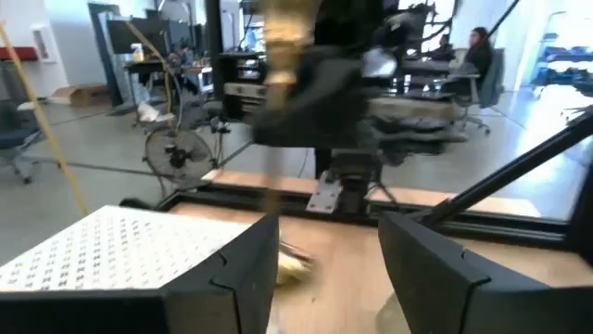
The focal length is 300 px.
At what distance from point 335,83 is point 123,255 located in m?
0.23

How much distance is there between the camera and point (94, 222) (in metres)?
0.31

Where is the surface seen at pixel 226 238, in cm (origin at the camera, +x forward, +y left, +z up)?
(28.7, 6.9, -6.6)

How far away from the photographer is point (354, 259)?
465 mm

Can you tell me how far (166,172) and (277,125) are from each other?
8.284 ft

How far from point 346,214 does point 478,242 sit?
224 millimetres

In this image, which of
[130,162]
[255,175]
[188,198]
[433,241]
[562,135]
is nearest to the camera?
[433,241]

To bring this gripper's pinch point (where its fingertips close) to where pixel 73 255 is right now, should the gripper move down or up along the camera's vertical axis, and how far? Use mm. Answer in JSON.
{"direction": "down", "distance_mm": 56}

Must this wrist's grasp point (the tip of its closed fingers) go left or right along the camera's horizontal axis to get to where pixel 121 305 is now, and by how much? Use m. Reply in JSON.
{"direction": "left", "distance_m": 0.031}

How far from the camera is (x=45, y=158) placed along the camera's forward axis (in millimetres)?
3097

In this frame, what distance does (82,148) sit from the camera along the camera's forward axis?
347.8 centimetres

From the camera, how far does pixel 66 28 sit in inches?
183.81

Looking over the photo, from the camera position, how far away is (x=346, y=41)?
0.21 meters

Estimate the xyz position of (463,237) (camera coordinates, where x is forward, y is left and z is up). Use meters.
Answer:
(0.507, -0.280, -0.114)

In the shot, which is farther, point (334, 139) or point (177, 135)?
point (177, 135)

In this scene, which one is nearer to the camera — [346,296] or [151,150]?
[346,296]

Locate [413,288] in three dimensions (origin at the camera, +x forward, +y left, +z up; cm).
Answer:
(8.1, -3.1, -3.2)

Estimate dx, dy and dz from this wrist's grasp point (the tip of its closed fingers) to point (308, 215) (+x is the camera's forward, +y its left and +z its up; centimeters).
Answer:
(46.3, -0.7, -6.7)

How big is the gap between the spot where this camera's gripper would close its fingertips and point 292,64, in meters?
0.12

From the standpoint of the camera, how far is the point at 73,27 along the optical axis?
4.71 metres

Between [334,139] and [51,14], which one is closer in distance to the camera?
[334,139]

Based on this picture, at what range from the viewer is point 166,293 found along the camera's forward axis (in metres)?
0.04

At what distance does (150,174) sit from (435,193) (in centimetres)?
283.0

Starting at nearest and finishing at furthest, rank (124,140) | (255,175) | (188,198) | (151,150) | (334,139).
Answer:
1. (334,139)
2. (188,198)
3. (255,175)
4. (151,150)
5. (124,140)

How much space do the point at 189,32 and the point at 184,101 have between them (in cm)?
113.9

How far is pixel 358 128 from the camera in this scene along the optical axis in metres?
0.19

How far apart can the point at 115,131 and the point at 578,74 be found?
21.537 ft
